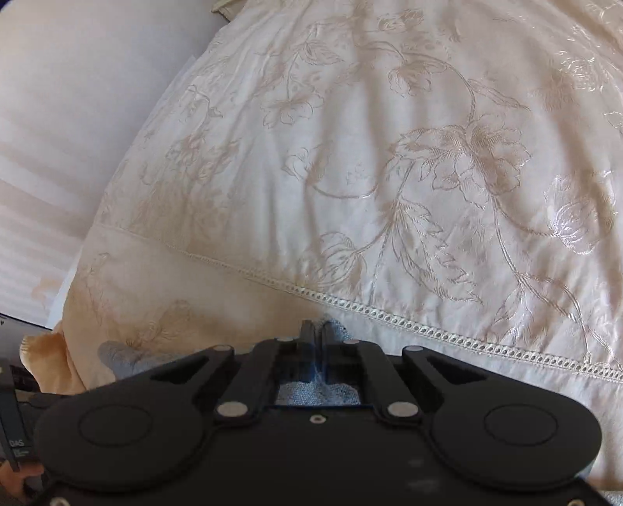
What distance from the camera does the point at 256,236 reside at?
22.3 cm

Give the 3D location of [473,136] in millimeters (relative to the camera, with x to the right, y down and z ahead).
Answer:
(100, -80, 161)

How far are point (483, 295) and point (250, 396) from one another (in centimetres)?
12.6

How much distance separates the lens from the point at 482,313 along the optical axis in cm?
13.3

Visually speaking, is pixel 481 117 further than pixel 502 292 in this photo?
Yes

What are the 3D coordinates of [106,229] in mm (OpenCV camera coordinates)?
(-379, -49, 412)

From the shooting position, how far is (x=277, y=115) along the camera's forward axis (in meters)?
0.267

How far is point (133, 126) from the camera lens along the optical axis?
3.414ft

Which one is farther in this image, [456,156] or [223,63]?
[223,63]

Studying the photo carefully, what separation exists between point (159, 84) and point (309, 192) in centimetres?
140.3

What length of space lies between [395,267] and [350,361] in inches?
3.21

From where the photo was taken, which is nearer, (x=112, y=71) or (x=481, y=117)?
(x=481, y=117)

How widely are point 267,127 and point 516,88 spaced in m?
0.229

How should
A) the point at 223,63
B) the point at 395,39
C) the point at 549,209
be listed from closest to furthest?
the point at 549,209 → the point at 395,39 → the point at 223,63

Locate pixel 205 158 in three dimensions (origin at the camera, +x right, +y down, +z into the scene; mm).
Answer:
(-132, -114, 305)

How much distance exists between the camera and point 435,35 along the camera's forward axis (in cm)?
20.5

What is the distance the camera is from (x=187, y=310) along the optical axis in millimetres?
240

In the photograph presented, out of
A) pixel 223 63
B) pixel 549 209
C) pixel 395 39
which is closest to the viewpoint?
pixel 549 209

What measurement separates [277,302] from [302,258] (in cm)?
3.4

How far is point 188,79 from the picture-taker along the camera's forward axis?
47.6 cm

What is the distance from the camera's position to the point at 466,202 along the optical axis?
0.153m

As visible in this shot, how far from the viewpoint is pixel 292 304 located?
189mm

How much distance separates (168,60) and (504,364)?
1.640 metres
